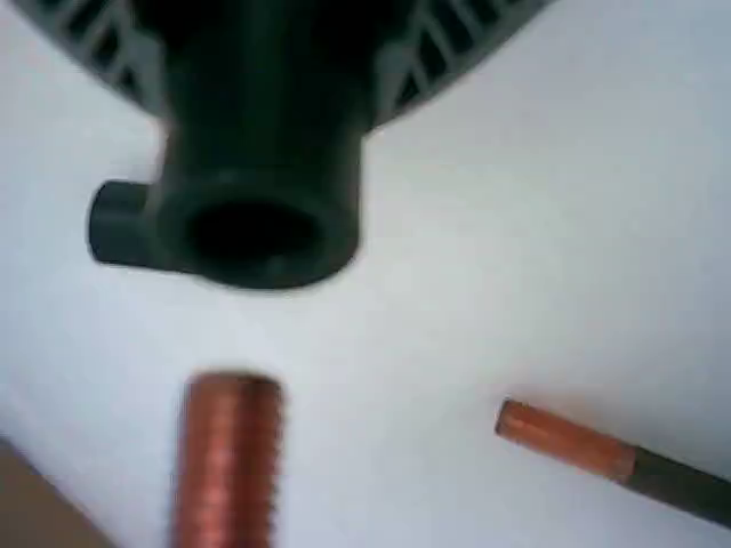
the spot at <2, 277> z-depth: 211 mm
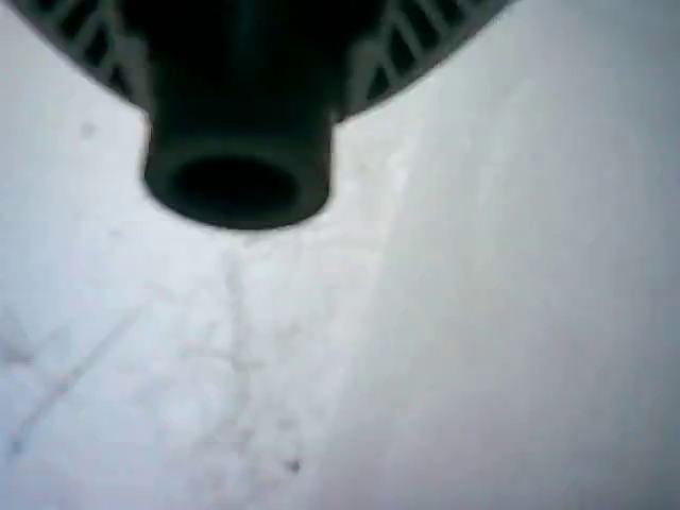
the spot at <41, 264> z-depth: 217 mm
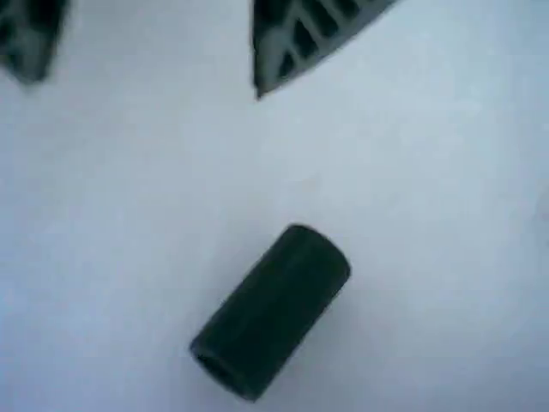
the spot at <319, 330> z-depth: 235 mm
